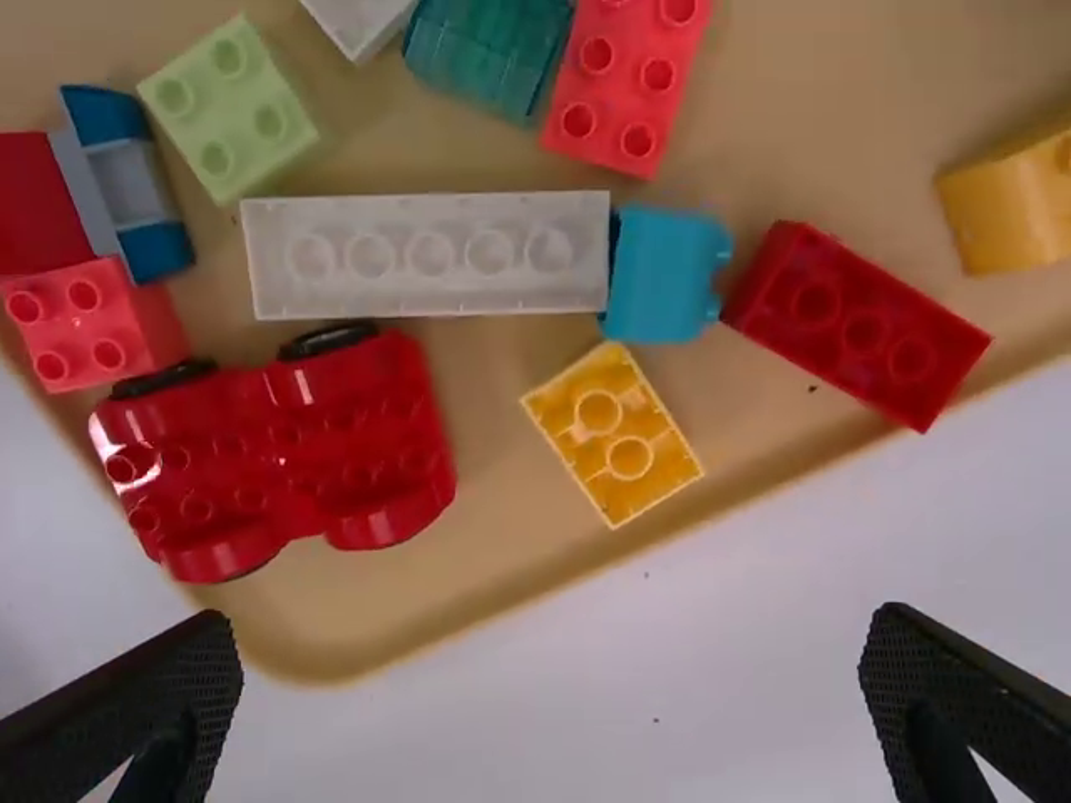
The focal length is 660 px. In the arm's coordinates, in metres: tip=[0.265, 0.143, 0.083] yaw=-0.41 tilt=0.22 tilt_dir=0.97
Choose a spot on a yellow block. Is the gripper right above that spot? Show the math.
Yellow block: at (613, 435)
Spot straight below the gripper: (537, 429)
Error right in the image ≈ 0.021 m
Error up in the image ≈ 0.004 m
Image right, in the arm's axes = (cos(yaw), sin(yaw)) = (cos(-0.41), sin(-0.41)) = (0.917, -0.399)
Image up, in the arm's axes = (-sin(yaw), cos(yaw)) = (0.399, 0.917)
Move = error right × image right + error up × image up = 0.021 × (0.917, -0.399) + 0.004 × (0.399, 0.917) = (0.021, -0.005) m
Target = tip + move = (0.265, 0.143) + (0.021, -0.005) = (0.286, 0.138) m
Length of the move = √(0.021² + (-0.005)²) = 0.022 m
Lined up (within 0.02 m)? 0.022 ≥ 0.02, so no
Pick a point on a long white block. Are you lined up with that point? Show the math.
Long white block: at (430, 255)
Spot straight below the gripper: (537, 429)
Error right in the image ≈ -0.029 m
Error up in the image ≈ 0.054 m
Image right, in the arm's axes = (cos(yaw), sin(yaw)) = (cos(-0.41), sin(-0.41)) = (0.917, -0.399)
Image up, in the arm's axes = (-sin(yaw), cos(yaw)) = (0.399, 0.917)
Move = error right × image right + error up × image up = -0.029 × (0.917, -0.399) + 0.054 × (0.399, 0.917) = (-0.005, 0.061) m
Target = tip + move = (0.265, 0.143) + (-0.005, 0.061) = (0.260, 0.204) m
Length of the move = √((-0.005)² + 0.061²) = 0.061 m
Lined up (within 0.02 m)? 0.061 ≥ 0.02, so no
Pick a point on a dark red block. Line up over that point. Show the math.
Dark red block: at (855, 323)
Spot straight below the gripper: (537, 429)
Error right in the image ≈ 0.086 m
Error up in the image ≈ 0.034 m
Image right, in the arm's axes = (cos(yaw), sin(yaw)) = (cos(-0.41), sin(-0.41)) = (0.917, -0.399)
Image up, in the arm's axes = (-sin(yaw), cos(yaw)) = (0.399, 0.917)
Move = error right × image right + error up × image up = 0.086 × (0.917, -0.399) + 0.034 × (0.399, 0.917) = (0.092, -0.003) m
Target = tip + move = (0.265, 0.143) + (0.092, -0.003) = (0.357, 0.140) m
Length of the move = √(0.092² + (-0.003)²) = 0.092 m
Lined up to begin with (within 0.02 m)? 0.092 ≥ 0.02, so no
